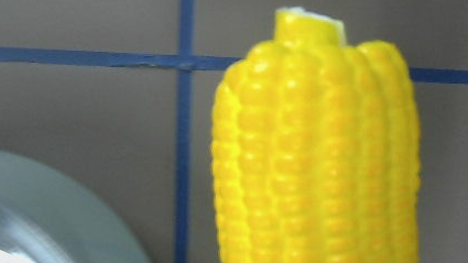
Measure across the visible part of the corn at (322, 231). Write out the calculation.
True size ≈ 4.9 cm
Opposite edges: (218, 231), (416, 231)
Apparent size = 416 − 218 = 198 px
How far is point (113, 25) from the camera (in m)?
0.343
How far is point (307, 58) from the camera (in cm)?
11.2
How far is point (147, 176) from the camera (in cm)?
35.1
